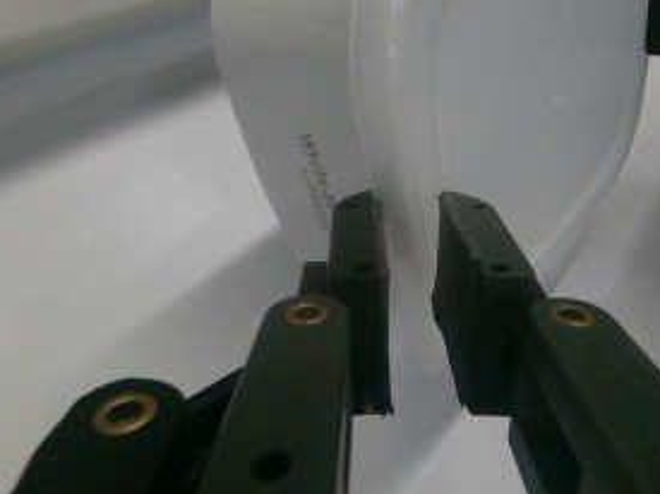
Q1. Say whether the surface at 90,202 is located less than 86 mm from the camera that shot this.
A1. no

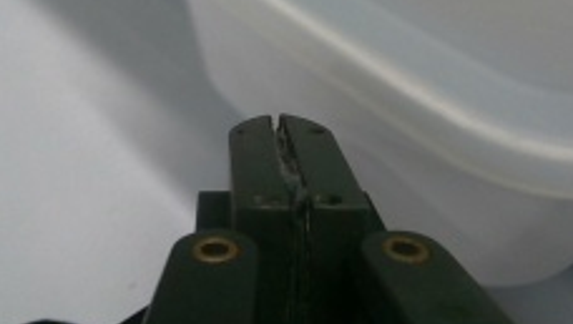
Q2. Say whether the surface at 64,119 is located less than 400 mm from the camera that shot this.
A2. yes

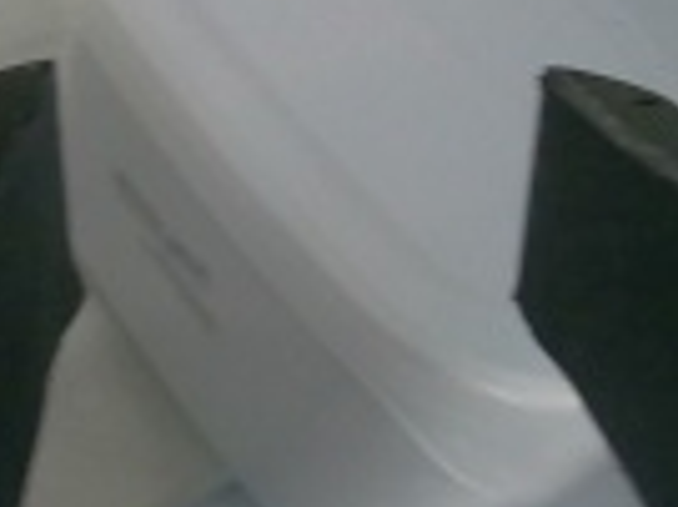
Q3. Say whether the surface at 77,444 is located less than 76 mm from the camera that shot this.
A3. no

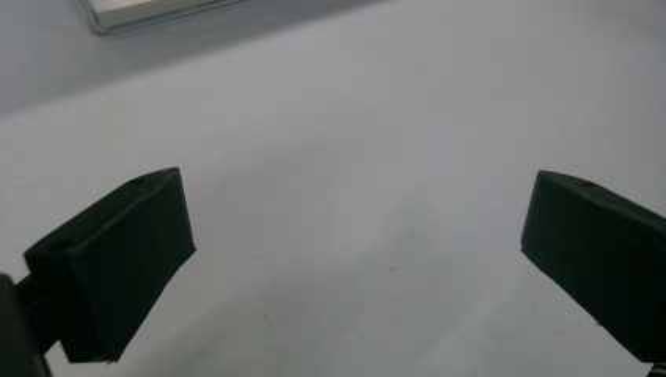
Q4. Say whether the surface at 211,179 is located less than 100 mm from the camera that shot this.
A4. no

